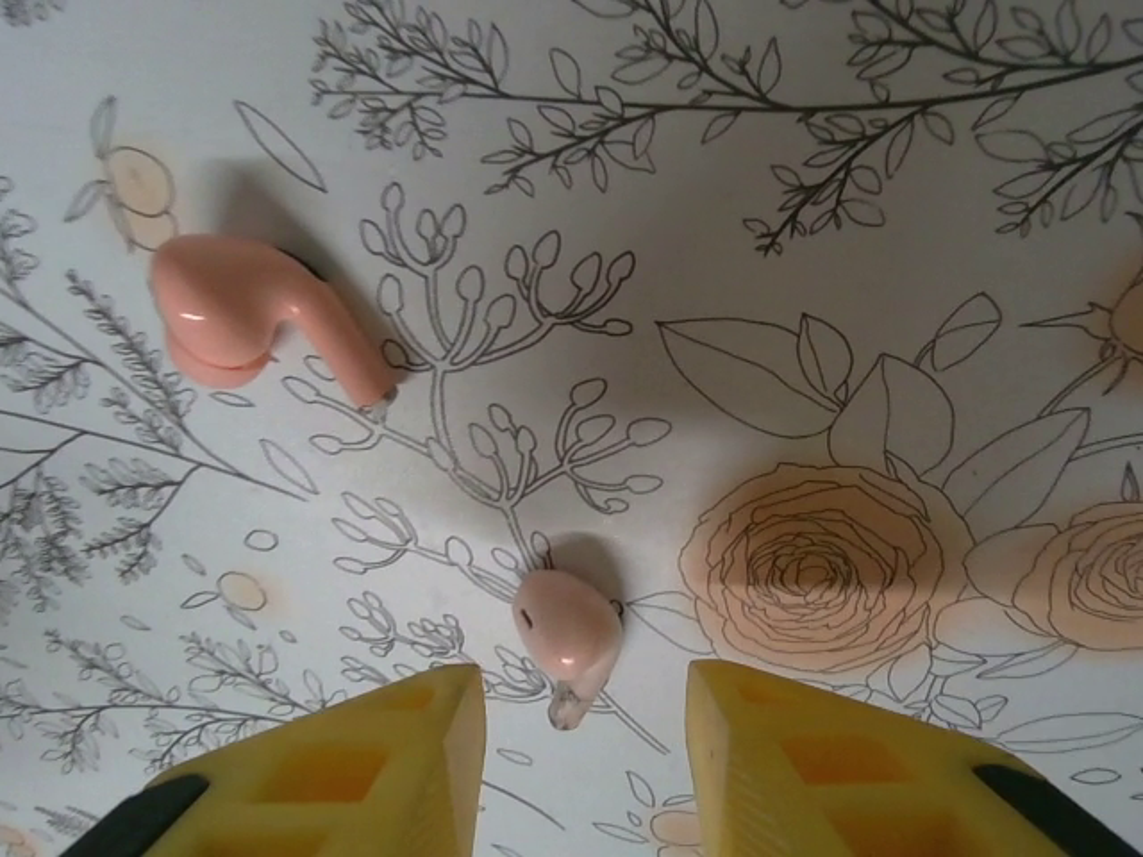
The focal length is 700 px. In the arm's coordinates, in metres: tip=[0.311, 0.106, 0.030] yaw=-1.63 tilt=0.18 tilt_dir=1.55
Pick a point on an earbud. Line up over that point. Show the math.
Earbud: pixel (568, 625)
Spot straight below the gripper: (597, 635)
Gap right in the image ≈ -0.004 m
Gap up in the image ≈ 0.002 m
Image right, in the arm's axes = (cos(yaw), sin(yaw)) = (cos(-1.63), sin(-1.63)) = (-0.059, -0.998)
Image up, in the arm's axes = (-sin(yaw), cos(yaw)) = (0.998, -0.059)
Move = gap right × image right + gap up × image up = -0.004 × (-0.059, -0.998) + 0.002 × (0.998, -0.059) = (0.002, 0.004) m
Target = tip + move = (0.311, 0.106) + (0.002, 0.004) = (0.313, 0.110) m
Length of the move = √(0.002² + 0.004²) = 0.004 m
Lined up before the move (within 0.02 m)? 0.004 < 0.02, so yes
